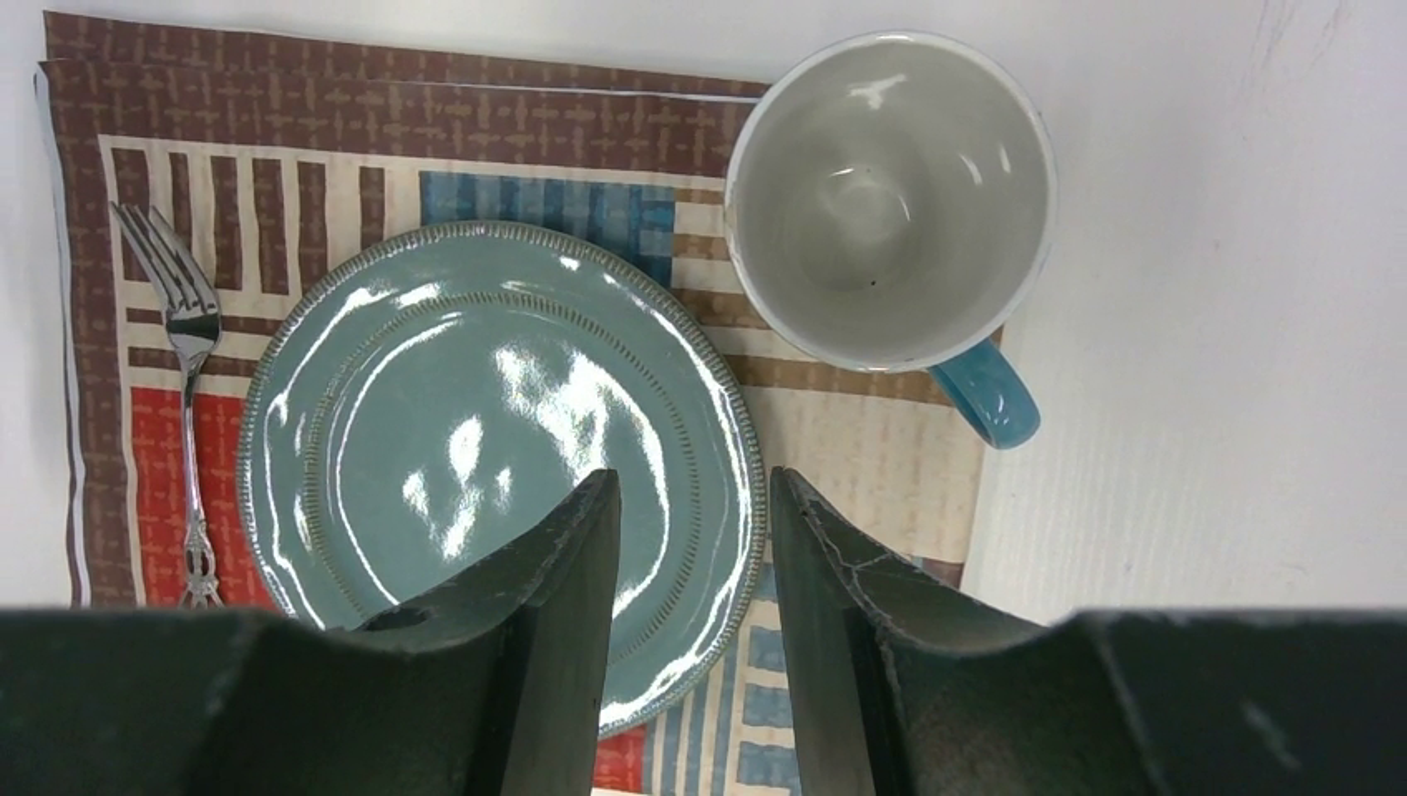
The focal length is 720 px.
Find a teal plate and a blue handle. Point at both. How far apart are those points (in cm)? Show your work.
Teal plate: pixel (485, 365), depth ≈ 29.1 cm
Blue handle: pixel (979, 380), depth ≈ 19.7 cm
Gap in the image plane ≈ 16.4 cm
Depth gap = 29.1 − 19.7 = 9.4 cm
Distance = √(gap in the image plane² + depth gap²) = √(16.4² + 9.4²) = 18.9 cm
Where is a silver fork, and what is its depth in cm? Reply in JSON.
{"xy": [178, 281], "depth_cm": 30.5}
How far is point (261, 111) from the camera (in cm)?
29.0
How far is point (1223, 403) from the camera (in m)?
0.275
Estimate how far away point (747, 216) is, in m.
0.198
